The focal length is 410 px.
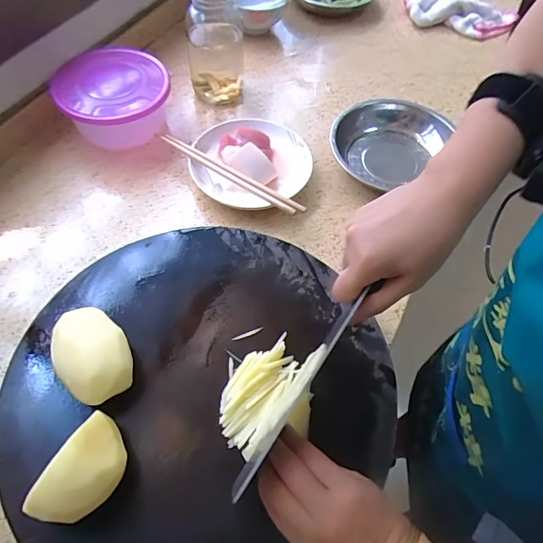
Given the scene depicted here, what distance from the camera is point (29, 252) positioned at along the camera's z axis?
520 mm

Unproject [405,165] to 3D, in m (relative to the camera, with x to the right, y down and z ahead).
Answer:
(0.206, -0.164, 0.636)

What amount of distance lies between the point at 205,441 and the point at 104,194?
1.217 ft

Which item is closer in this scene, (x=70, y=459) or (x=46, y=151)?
(x=70, y=459)

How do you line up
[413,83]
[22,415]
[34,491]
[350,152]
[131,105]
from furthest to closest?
[413,83] > [350,152] > [131,105] > [22,415] > [34,491]

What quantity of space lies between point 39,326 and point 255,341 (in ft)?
0.727

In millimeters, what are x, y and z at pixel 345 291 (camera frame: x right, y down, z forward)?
(58, 16, 324)

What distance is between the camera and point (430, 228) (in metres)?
0.298

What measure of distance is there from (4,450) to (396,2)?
3.481 ft

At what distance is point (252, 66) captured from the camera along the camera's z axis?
2.472ft

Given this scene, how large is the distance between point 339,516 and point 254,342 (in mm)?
182

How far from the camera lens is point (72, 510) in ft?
0.993

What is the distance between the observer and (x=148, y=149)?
623 mm

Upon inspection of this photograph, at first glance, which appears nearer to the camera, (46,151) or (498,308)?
(498,308)

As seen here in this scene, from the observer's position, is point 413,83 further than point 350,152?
Yes

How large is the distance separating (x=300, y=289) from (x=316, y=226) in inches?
5.42

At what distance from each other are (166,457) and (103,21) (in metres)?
0.712

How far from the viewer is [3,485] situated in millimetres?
356

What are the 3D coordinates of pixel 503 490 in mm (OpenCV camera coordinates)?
(177, 167, 315)

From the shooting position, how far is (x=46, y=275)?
0.505 metres

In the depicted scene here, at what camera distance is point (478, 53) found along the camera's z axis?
80.9cm

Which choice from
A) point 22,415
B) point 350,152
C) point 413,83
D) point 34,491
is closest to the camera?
point 34,491

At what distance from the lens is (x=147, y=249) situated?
478 millimetres
